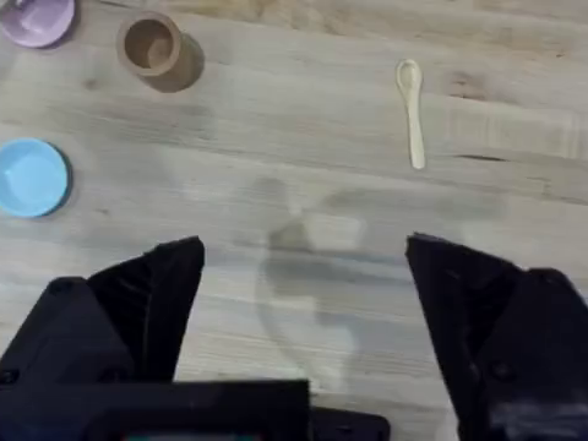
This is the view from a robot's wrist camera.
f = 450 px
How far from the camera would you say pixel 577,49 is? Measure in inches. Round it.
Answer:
Its depth is about 18 inches.
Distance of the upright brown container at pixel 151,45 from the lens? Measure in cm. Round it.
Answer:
The upright brown container at pixel 151,45 sits about 43 centimetres away.
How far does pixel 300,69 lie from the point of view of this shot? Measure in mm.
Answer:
The camera is 455 millimetres from pixel 300,69.
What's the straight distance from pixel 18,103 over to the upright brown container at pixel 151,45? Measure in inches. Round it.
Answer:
Somewhere around 6 inches.
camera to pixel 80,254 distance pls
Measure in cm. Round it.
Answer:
That's 46 centimetres.
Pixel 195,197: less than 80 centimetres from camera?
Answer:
yes
